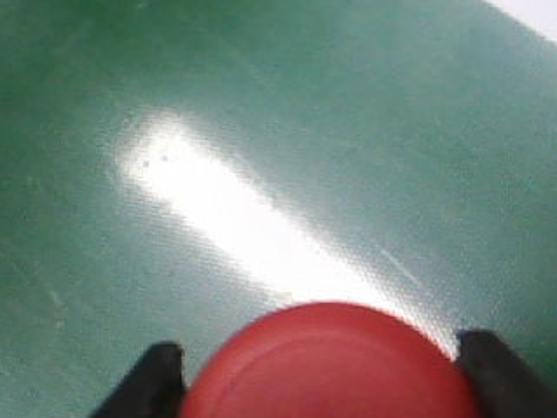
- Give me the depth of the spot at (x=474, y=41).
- The spot at (x=474, y=41) appears at a camera distance of 18.7cm.
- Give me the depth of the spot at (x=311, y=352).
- The spot at (x=311, y=352) appears at a camera distance of 9.8cm.
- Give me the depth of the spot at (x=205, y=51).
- The spot at (x=205, y=51) appears at a camera distance of 20.0cm.
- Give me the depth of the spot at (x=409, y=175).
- The spot at (x=409, y=175) appears at a camera distance of 18.4cm.
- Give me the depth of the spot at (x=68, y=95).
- The spot at (x=68, y=95) appears at a camera distance of 20.5cm.
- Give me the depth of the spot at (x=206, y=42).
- The spot at (x=206, y=42) appears at a camera distance of 20.1cm.
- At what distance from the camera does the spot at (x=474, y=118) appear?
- Measured from the camera, the spot at (x=474, y=118) is 18.3cm away.
